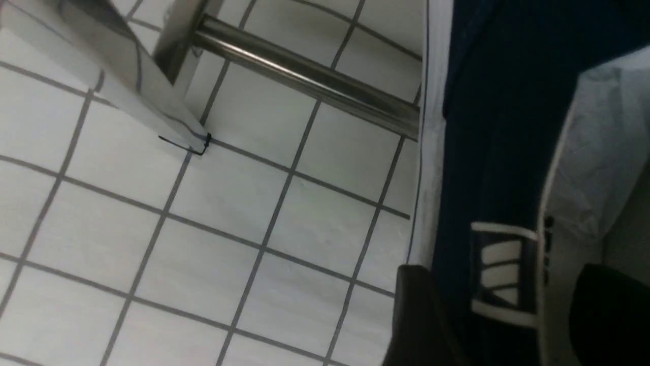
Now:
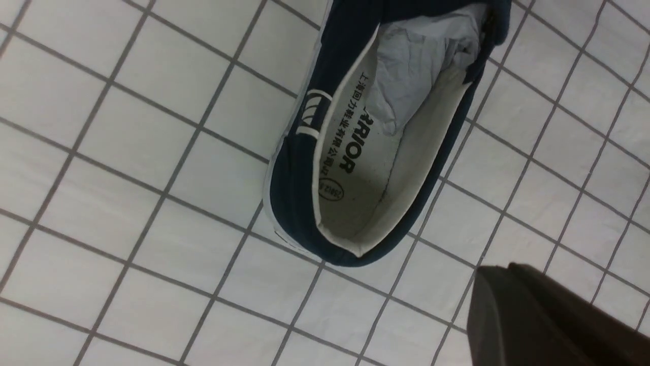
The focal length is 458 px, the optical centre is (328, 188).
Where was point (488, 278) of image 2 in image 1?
on the gripper
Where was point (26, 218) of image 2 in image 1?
out of view
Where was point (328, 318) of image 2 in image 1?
out of view
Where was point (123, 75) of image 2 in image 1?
out of view
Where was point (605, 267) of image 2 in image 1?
out of view
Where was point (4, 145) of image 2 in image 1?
out of view
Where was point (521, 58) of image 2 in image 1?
out of view
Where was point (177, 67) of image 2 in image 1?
out of view
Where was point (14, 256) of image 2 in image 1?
out of view
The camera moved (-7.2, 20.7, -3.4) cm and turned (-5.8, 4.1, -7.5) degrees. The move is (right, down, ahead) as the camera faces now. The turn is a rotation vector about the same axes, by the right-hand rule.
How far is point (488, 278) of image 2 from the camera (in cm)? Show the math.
Same point in image 1: it moves with the camera, so can't triangulate
Estimated depth ≈ 10.8 cm
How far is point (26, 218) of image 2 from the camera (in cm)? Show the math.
Same point in image 1: out of view, so can't triangulate
Estimated depth ≈ 22.7 cm
